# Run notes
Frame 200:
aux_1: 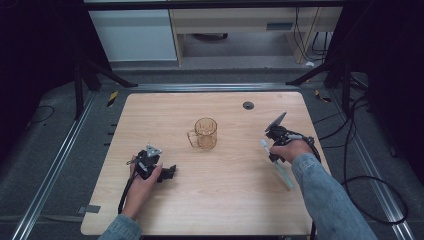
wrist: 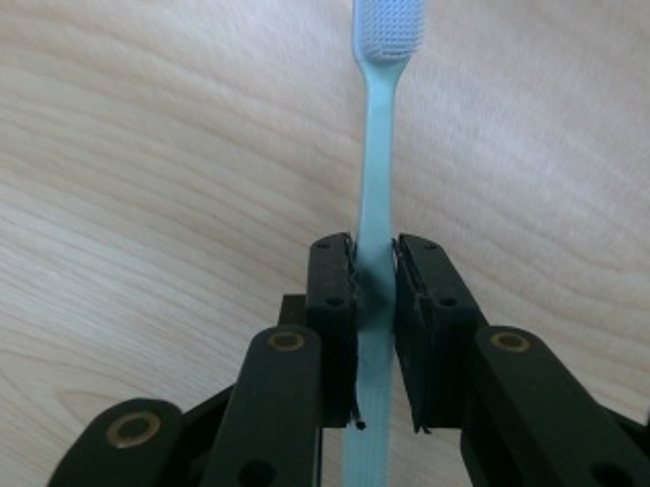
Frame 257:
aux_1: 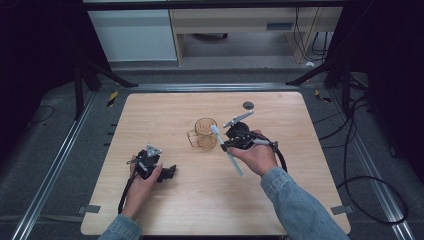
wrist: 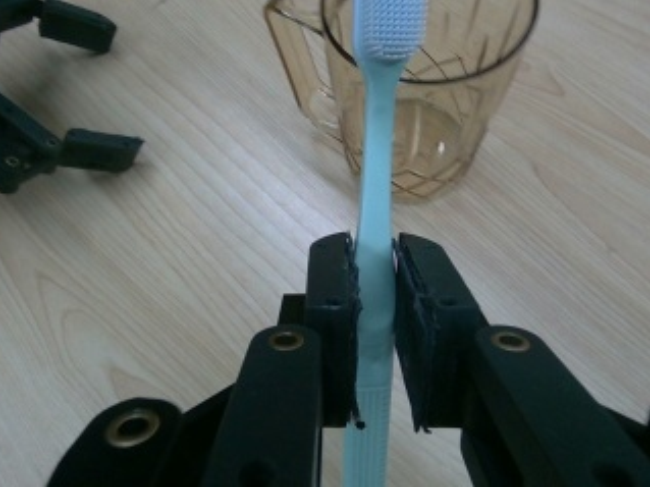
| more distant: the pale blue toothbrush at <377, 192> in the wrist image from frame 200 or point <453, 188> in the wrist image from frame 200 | Point <453, 188> in the wrist image from frame 200 |
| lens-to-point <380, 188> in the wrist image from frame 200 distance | 9.8 cm |
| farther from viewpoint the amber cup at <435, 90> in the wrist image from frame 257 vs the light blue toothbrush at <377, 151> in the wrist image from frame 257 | The amber cup |
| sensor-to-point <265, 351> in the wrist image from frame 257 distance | 6.9 cm |
